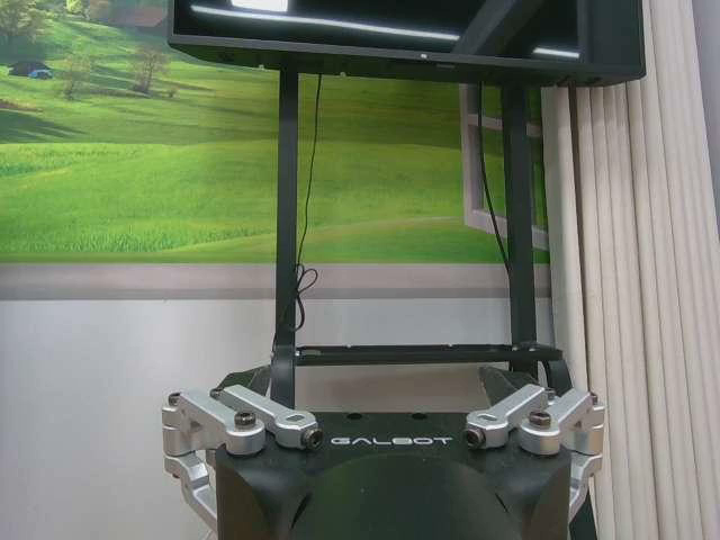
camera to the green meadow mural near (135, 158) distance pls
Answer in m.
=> 1.025m.
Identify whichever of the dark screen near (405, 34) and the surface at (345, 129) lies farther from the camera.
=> The surface at (345, 129) is farther.
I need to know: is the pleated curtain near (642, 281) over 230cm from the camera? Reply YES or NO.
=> NO
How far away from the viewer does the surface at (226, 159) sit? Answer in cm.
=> Around 104.2cm.
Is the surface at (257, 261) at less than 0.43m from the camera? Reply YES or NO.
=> NO
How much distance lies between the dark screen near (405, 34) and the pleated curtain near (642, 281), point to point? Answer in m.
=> About 0.726m.
